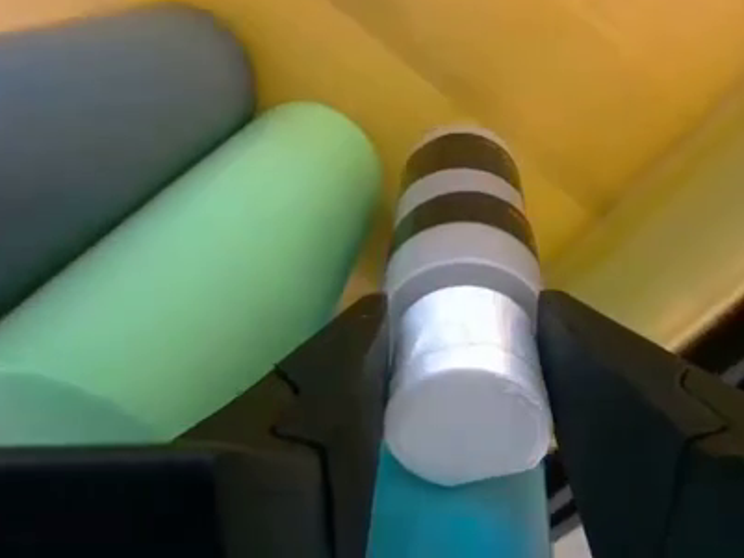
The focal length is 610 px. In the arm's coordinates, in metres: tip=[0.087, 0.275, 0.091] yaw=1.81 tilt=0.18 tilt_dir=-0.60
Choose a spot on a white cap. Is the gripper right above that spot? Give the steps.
White cap: at (466, 419)
Where the gripper would land: (476, 322)
Offset right in the picture ≈ 0.000 m
Offset up in the picture ≈ -0.002 m
Picture right, in the arm's axes = (cos(yaw), sin(yaw)) = (cos(1.81), sin(1.81)) = (-0.237, 0.972)
Picture up, in the arm's axes = (-sin(yaw), cos(yaw)) = (-0.972, -0.237)
Move = offset right · picture right + offset up · picture up = 0.000 · (-0.237, 0.972) + (-0.002) · (-0.972, -0.237) = (0.002, 0.000) m
Target = tip + move = (0.087, 0.275) + (0.002, 0.000) = (0.089, 0.275) m
Length of the move = √(0.002² + 0.000²) = 0.002 m
Lined up (within 0.02 m)? 0.002 < 0.02, so yes
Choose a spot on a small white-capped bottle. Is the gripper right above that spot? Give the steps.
Small white-capped bottle: at (464, 353)
Where the gripper would land: (476, 322)
Offset right in the picture ≈ -0.001 m
Offset up in the picture ≈ 0.008 m (as if seen from straight overhead; perspective puts the point's pixel below the landing spot)
Picture right, in the arm's axes = (cos(yaw), sin(yaw)) = (cos(1.81), sin(1.81)) = (-0.237, 0.972)
Picture up, in the arm's axes = (-sin(yaw), cos(yaw)) = (-0.972, -0.237)
Move = offset right · picture right + offset up · picture up = -0.001 · (-0.237, 0.972) + 0.008 · (-0.972, -0.237) = (-0.008, -0.003) m
Target = tip + move = (0.087, 0.275) + (-0.008, -0.003) = (0.079, 0.272) m
Length of the move = √((-0.008)² + (-0.003)²) = 0.009 m
Lined up (within 0.02 m)? 0.009 < 0.02, so yes
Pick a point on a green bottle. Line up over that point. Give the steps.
Green bottle: at (180, 279)
Where the gripper would land: (476, 322)
Offset right in the picture ≈ -0.049 m
Offset up in the picture ≈ 0.011 m
Picture right, in the arm's axes = (cos(yaw), sin(yaw)) = (cos(1.81), sin(1.81)) = (-0.237, 0.972)
Picture up, in the arm's axes = (-sin(yaw), cos(yaw)) = (-0.972, -0.237)
Move = offset right · picture right + offset up · picture up = -0.049 · (-0.237, 0.972) + 0.011 · (-0.972, -0.237) = (0.001, -0.050) m
Target = tip + move = (0.087, 0.275) + (0.001, -0.050) = (0.088, 0.225) m
Length of the move = √(0.001² + (-0.050)²) = 0.050 m
Lined up before the move (within 0.02 m)? 0.050 ≥ 0.02, so no
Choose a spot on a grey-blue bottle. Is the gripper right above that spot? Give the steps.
Grey-blue bottle: at (13, 169)
Where the gripper would land: (476, 322)
Offset right in the picture ≈ -0.074 m
Offset up in the picture ≈ 0.029 m
Picture right, in the arm's axes = (cos(yaw), sin(yaw)) = (cos(1.81), sin(1.81)) = (-0.237, 0.972)
Picture up, in the arm's axes = (-sin(yaw), cos(yaw)) = (-0.972, -0.237)
Move = offset right · picture right + offset up · picture up = -0.074 · (-0.237, 0.972) + 0.029 · (-0.972, -0.237) = (-0.011, -0.079) m
Target = tip + move = (0.087, 0.275) + (-0.011, -0.079) = (0.076, 0.196) m
Length of the move = √((-0.011)² + (-0.079)²) = 0.080 m
Lined up (within 0.02 m)? 0.080 ≥ 0.02, so no
